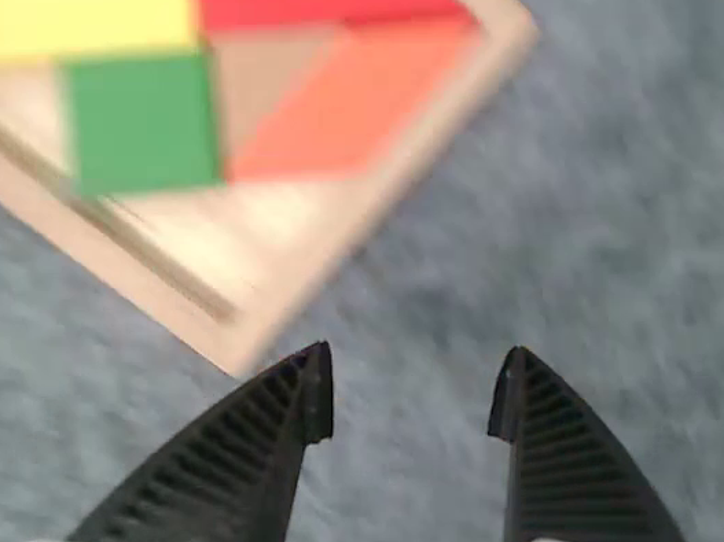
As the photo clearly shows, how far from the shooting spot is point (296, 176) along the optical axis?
162 mm

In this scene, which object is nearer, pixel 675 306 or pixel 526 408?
pixel 526 408

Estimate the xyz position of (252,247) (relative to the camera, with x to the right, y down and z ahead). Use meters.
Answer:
(-0.029, -0.006, 0.166)

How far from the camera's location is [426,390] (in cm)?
17.4

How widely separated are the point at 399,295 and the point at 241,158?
0.056 metres

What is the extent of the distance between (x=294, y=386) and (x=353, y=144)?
0.070m

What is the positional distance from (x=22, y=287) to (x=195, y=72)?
0.074 meters

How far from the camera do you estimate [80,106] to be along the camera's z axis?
15.2cm

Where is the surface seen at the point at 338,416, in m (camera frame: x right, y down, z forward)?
(-0.006, 0.040, 0.174)

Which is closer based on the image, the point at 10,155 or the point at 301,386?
the point at 301,386

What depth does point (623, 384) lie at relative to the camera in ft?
0.581

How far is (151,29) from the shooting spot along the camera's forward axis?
15.1 centimetres

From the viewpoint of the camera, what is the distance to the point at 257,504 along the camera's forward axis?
8.6cm

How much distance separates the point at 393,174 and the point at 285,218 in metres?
0.031

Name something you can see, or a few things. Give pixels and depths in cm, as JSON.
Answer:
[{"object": "square wooden tray", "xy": [374, 184], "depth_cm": 15.9}]

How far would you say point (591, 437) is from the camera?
10.0 centimetres

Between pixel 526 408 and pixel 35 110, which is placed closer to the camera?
pixel 526 408

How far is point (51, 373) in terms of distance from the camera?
168mm
